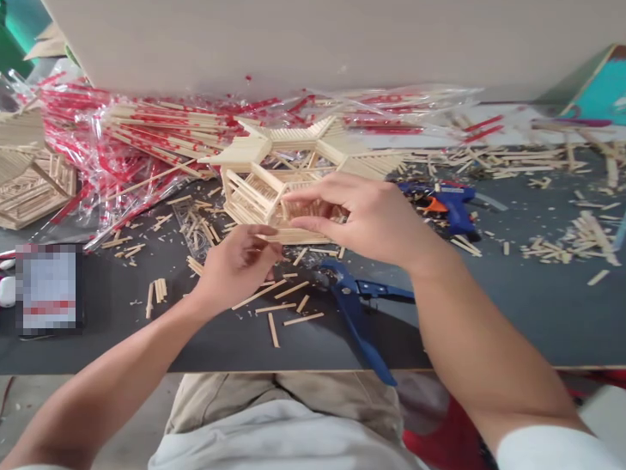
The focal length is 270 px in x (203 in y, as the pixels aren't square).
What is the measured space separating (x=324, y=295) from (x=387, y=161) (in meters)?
0.229

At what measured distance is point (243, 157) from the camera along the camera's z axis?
32.8cm

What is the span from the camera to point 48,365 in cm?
22.3

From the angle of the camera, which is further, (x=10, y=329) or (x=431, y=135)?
(x=431, y=135)

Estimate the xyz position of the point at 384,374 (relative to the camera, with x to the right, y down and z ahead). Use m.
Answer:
(0.079, 0.206, 0.313)

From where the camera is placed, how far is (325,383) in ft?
1.215

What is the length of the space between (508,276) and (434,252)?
260mm

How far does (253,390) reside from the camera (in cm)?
36.5

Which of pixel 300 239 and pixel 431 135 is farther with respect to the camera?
pixel 431 135

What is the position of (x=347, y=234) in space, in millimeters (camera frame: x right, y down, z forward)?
(29, 0, 265)

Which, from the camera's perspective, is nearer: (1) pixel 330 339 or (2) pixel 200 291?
(2) pixel 200 291

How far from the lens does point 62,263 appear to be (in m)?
0.269

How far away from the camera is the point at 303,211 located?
308 millimetres

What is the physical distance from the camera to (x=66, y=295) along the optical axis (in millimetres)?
264

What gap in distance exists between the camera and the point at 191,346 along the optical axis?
0.291 m

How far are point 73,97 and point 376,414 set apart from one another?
33.64 inches

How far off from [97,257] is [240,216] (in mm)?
224

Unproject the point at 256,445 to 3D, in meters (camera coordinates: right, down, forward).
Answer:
(-0.059, 0.321, 0.272)

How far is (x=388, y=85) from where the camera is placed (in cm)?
54.8

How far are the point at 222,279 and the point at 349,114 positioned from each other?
1.567 feet

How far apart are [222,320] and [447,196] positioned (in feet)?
1.322
